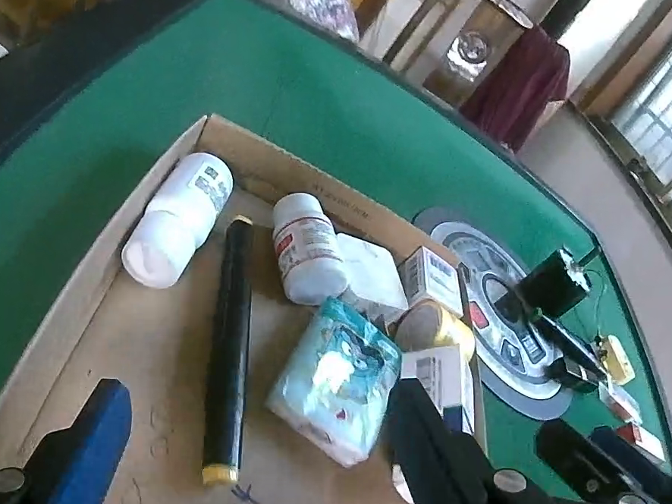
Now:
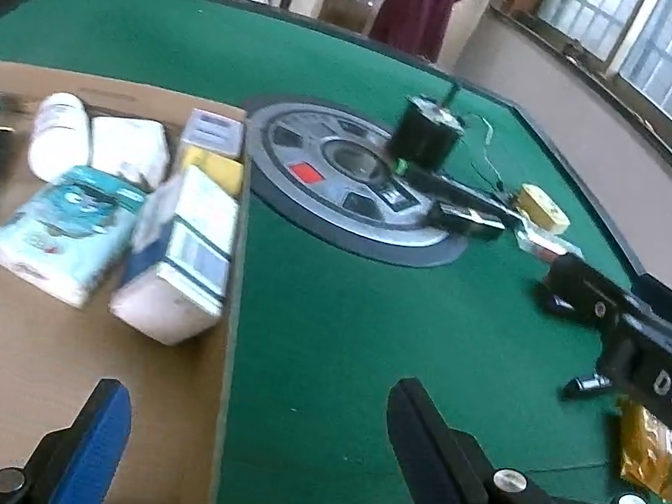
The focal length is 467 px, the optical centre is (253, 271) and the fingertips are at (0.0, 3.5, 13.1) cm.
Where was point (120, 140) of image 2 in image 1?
[369, 274]
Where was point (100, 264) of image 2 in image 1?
[377, 432]
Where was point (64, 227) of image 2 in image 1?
[349, 388]
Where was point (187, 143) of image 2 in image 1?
[430, 296]
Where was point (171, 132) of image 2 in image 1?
[398, 264]
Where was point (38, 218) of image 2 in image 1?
[326, 375]
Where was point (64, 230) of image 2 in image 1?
[349, 392]
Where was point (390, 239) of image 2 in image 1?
[530, 392]
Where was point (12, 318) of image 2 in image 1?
[284, 474]
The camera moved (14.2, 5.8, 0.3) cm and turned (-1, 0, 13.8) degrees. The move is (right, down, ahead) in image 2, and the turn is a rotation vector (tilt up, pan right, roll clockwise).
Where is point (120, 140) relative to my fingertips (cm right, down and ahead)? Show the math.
Match in image 1: (369, 274)
Lens distortion: small
Without the rotation = (369, 274) rotated by (1, 0, -13.8) degrees = (365, 238)
Parallax in x = 365 − 120 = 245 px
Pixels from centre = 365 − 253 = 112 px
Depth = (focal length × move right − pixels from centre × move ahead) ÷ parallax = (467 × 14.2 − 112 × 0.3) ÷ 245 = (6631.4 − 33.6) ÷ 245 = 6597.8 ÷ 245 = 26.9 cm
Right of the camera ≈ -8.1 cm
Down from the camera ≈ -8.0 cm
Offset = (right, down, depth) − fingertips = (-8.1, -8.0, 26.9) − (0.0, 3.5, 13.1) = (-8.1, -11.5, 13.8) cm
Would closing now pinch that exact spot? no
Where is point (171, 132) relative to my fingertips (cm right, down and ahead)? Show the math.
Match in image 1: (398, 264)
Lens distortion: small
Without the rotation = (398, 264) rotated by (1, 0, -13.8) degrees = (391, 221)
Parallax in x = 391 − 171 = 220 px
Pixels from centre = 391 − 253 = 138 px
Depth = (focal length × move right − pixels from centre × move ahead) ÷ parallax = (467 × 14.2 − 138 × 0.3) ÷ 220 = (6631.4 − 41.4) ÷ 220 = 6590 ÷ 220 = 30.0 cm
Right of the camera ≈ -5.5 cm
Down from the camera ≈ -9.3 cm
Offset = (right, down, depth) − fingertips = (-5.5, -9.3, 30.0) − (0.0, 3.5, 13.1) = (-5.5, -12.8, 16.9) cm
Would closing now pinch that exact spot? no
